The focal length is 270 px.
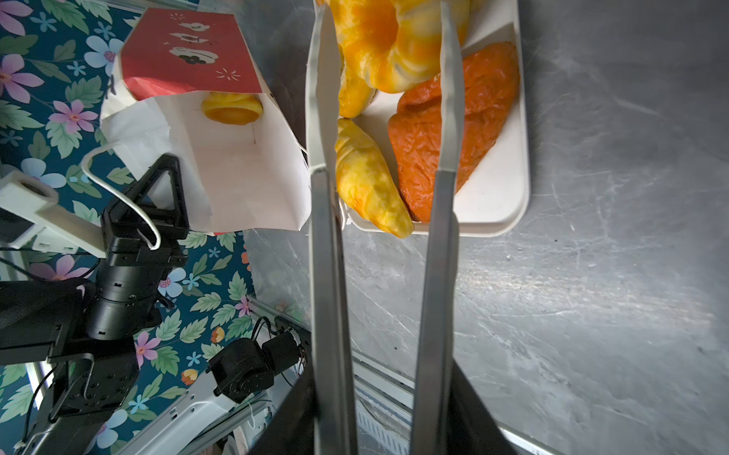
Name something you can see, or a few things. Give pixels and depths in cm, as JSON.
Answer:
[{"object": "curled bun", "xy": [390, 37], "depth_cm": 17.8}]

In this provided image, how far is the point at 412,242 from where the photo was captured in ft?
0.968

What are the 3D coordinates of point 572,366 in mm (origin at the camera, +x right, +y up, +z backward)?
(158, -99, -199)

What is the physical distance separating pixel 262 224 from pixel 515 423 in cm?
37.9

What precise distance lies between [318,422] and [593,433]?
9.58 inches

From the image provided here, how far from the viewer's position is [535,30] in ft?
0.564

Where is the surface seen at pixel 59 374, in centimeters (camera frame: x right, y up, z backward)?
(-31.7, -14.3, -30.9)

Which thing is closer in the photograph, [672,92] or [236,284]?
[672,92]

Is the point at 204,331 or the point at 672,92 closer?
the point at 672,92

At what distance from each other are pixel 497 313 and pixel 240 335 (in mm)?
787

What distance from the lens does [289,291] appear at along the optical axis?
58.2 centimetres

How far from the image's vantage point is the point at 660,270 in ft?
0.496

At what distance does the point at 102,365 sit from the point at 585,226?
1.568 feet

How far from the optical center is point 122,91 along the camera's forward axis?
23.6cm

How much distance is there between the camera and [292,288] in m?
0.569

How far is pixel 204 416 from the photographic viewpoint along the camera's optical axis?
1.506 ft

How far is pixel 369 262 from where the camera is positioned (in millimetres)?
358

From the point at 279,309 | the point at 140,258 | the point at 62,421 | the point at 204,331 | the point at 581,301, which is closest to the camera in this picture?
the point at 581,301
